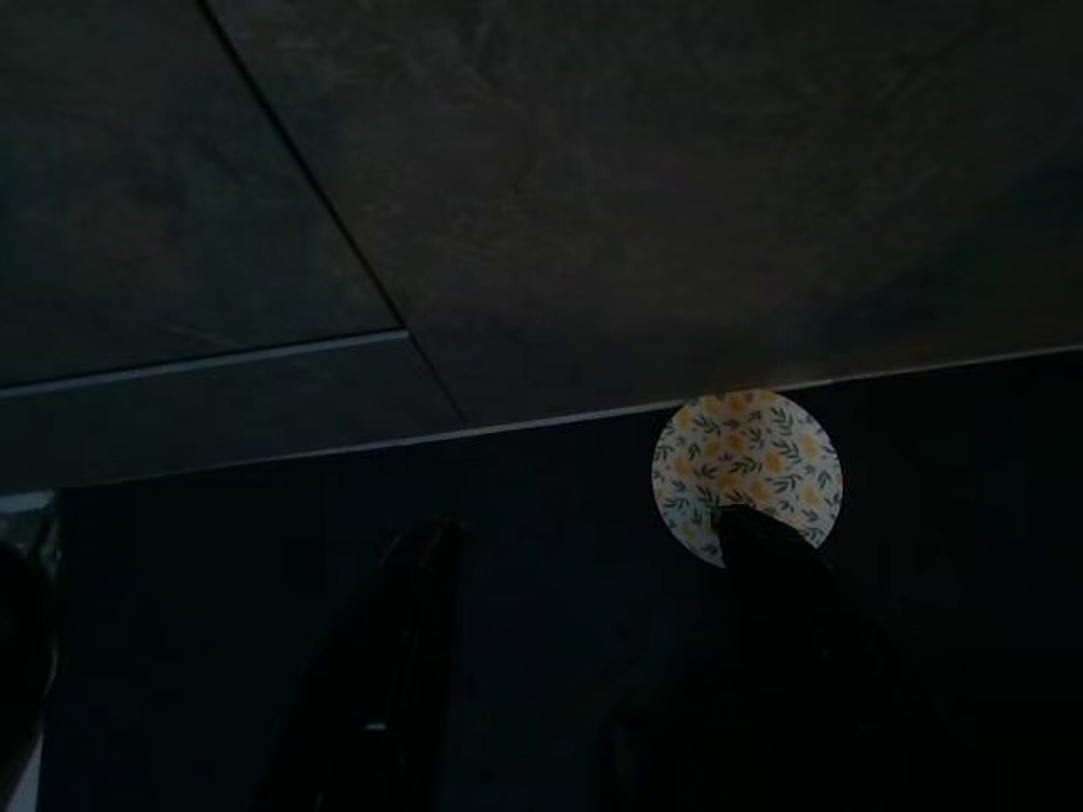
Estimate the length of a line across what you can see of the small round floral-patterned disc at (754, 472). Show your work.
Actual size ≈ 18.8 cm
Endpoints: (655, 493), (836, 455)
Apparent size = sqrt((836 - 655)^2 + (493 - 455)^2) = 185 px
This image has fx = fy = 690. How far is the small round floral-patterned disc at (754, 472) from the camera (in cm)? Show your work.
Depth = focal length * actual size / apparent size = 690 * 18.8 / 185 = 70.1 cm
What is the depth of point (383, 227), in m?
0.295
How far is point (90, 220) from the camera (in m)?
0.264
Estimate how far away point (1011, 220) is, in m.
0.369
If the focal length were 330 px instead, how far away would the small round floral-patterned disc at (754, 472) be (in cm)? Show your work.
Depth = focal length * actual size / apparent size = 330 * 18.8 / 185 = 33.5 cm
